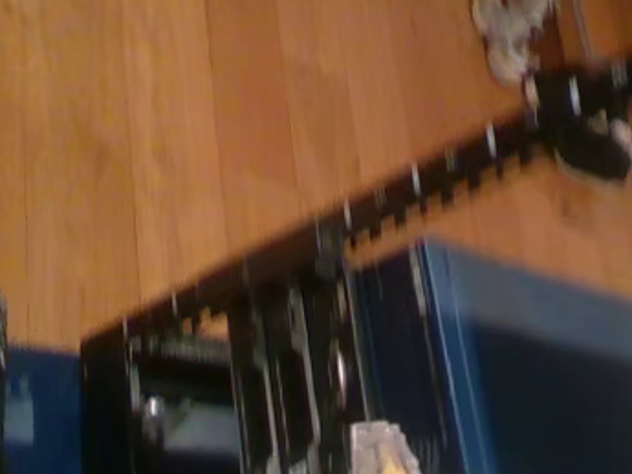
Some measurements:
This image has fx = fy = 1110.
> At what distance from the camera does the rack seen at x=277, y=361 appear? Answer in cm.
I'd say 55 centimeters.
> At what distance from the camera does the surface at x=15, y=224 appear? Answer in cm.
I'd say 171 centimeters.
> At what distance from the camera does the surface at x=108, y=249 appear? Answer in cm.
I'd say 182 centimeters.
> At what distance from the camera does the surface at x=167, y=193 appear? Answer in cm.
I'd say 196 centimeters.
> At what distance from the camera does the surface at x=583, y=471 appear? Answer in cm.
I'd say 54 centimeters.
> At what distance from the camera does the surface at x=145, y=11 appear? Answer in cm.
I'd say 209 centimeters.
